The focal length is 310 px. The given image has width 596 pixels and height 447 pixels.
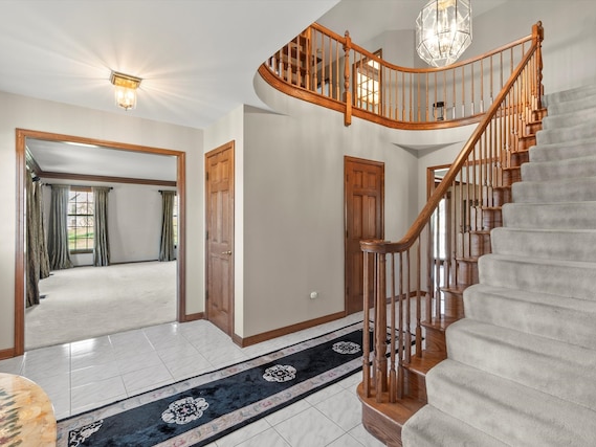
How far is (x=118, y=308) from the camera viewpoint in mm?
4744

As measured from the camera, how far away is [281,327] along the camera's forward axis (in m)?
3.46

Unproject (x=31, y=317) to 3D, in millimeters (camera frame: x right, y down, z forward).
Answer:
(-3559, 1264, 4272)

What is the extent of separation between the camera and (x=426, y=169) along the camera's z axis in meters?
5.03

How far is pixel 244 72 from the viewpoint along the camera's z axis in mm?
2565

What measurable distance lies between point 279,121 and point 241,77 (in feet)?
2.78

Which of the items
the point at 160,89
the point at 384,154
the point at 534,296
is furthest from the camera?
the point at 384,154

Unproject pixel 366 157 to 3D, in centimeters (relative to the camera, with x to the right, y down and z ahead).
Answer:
(97, -93, 432)

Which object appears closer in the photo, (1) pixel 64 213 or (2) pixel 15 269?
(2) pixel 15 269

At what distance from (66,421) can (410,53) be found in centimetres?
718

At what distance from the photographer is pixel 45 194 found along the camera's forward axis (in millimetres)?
8523

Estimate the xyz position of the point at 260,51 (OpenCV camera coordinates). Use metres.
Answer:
(-0.27, -1.25, 2.25)

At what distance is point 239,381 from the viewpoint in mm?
2513

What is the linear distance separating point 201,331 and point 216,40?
3.03m

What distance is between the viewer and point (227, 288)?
11.5 feet

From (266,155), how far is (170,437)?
2.54 metres

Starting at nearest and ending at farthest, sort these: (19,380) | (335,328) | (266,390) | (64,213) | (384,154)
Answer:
(19,380)
(266,390)
(335,328)
(384,154)
(64,213)

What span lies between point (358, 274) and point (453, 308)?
217 cm

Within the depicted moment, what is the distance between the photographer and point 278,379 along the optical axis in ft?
8.30

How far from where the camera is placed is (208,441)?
1.86m

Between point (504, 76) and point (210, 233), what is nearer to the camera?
point (210, 233)

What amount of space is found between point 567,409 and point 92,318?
16.2 feet

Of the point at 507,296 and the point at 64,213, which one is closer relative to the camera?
the point at 507,296
